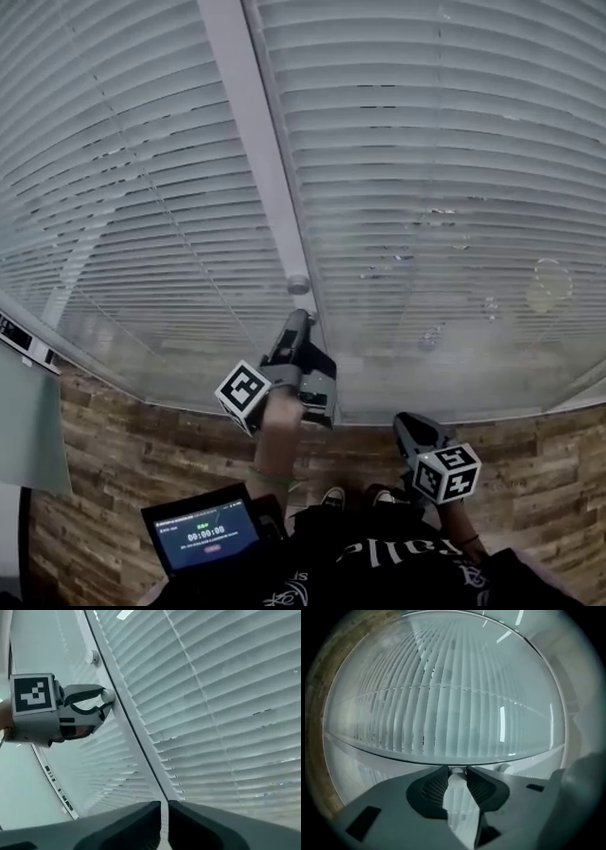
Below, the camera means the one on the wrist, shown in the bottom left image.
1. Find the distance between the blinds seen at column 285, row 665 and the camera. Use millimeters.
132mm
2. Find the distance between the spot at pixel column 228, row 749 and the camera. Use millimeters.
218mm
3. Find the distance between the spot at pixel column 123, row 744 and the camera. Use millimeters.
374mm
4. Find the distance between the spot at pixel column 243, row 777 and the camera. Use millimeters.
214mm
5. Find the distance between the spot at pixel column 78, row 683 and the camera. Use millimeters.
426mm
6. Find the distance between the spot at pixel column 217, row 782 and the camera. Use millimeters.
250mm
